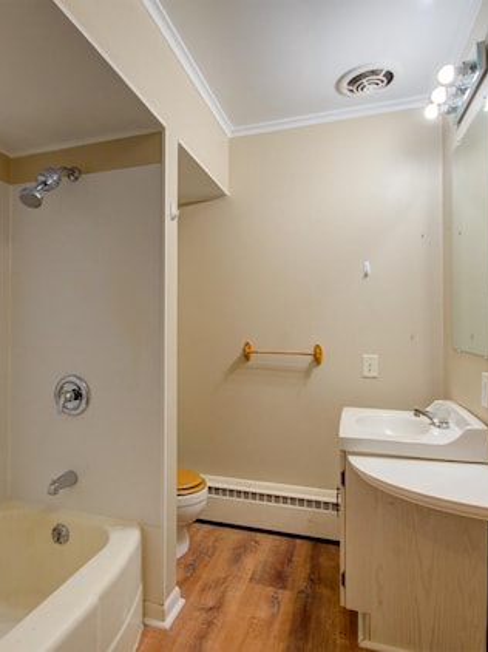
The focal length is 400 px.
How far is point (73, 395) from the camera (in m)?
1.802
